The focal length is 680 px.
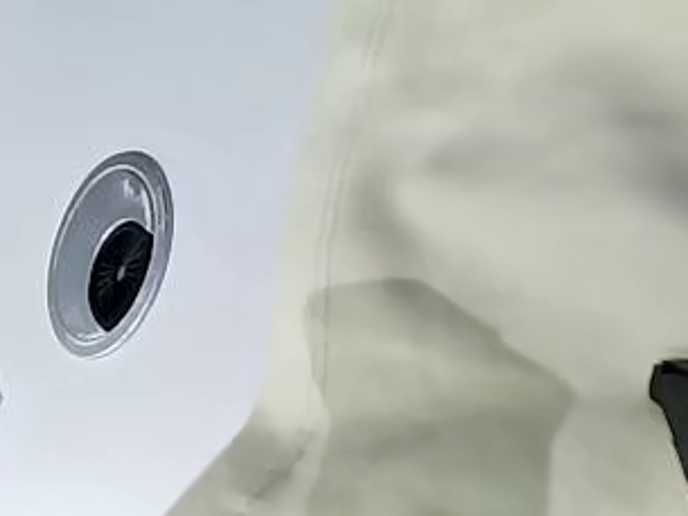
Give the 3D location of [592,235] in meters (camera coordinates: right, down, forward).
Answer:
(0.039, -0.004, 0.109)

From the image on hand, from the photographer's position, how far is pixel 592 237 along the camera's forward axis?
10.9 centimetres

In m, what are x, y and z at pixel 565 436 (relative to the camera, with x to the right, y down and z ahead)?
(0.034, 0.027, 0.101)

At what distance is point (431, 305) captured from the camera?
0.422 feet

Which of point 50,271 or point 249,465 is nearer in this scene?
point 249,465

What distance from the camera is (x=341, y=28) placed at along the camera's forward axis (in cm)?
17.9

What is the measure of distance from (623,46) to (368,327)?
0.07 m

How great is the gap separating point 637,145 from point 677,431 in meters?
0.05

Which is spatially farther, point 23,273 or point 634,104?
point 23,273

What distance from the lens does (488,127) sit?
13.3 cm

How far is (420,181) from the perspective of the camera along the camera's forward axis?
0.14 m

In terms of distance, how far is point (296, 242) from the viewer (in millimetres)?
167

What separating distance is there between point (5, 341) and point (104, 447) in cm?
10.1

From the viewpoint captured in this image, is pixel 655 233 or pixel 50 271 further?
pixel 50 271

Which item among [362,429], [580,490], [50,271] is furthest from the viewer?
[50,271]

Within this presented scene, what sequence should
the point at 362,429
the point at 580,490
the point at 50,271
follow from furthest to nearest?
the point at 50,271
the point at 362,429
the point at 580,490

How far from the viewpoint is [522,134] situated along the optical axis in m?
0.13

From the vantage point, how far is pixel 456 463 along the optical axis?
0.369ft

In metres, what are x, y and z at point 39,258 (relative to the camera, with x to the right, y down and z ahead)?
(-0.122, 0.001, 0.285)

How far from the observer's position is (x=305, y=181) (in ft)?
0.56

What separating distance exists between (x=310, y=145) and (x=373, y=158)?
0.083 feet

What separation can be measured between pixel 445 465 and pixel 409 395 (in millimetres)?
16

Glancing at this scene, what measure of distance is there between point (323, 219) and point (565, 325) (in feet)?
0.23
